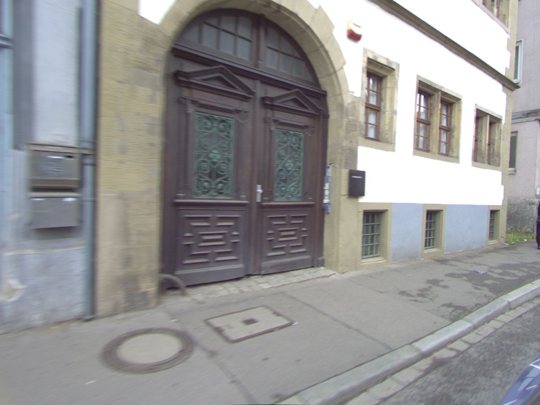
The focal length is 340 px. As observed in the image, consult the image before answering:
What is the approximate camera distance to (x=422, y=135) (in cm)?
756

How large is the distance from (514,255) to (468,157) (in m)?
2.47

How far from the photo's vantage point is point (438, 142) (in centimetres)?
787

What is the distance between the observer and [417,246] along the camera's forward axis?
6965 mm

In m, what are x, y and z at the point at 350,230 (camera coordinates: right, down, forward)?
(1.34, 0.44, 5.62)

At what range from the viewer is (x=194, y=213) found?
13.8 feet

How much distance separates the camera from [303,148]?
17.6ft

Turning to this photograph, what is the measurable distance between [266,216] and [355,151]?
195 cm

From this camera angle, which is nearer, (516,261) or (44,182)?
(44,182)

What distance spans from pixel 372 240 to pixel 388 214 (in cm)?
57

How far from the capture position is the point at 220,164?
4404 millimetres

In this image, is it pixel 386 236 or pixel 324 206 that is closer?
pixel 324 206

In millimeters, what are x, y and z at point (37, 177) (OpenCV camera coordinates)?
(-2043, -210, 2960)

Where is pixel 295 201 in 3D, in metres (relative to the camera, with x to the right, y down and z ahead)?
(0.40, -0.02, 5.23)

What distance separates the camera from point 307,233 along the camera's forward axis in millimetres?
5475

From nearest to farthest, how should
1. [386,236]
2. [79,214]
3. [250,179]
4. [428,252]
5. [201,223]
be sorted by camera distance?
[79,214] < [201,223] < [250,179] < [386,236] < [428,252]

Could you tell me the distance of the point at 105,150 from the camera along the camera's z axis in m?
3.29

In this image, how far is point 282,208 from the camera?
5146 millimetres

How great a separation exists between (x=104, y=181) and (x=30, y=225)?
720 mm

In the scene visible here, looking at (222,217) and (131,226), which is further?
(222,217)

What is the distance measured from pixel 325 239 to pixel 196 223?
7.80 ft

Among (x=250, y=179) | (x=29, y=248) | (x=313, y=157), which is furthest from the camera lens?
(x=313, y=157)

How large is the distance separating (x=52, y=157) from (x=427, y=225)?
6791 mm
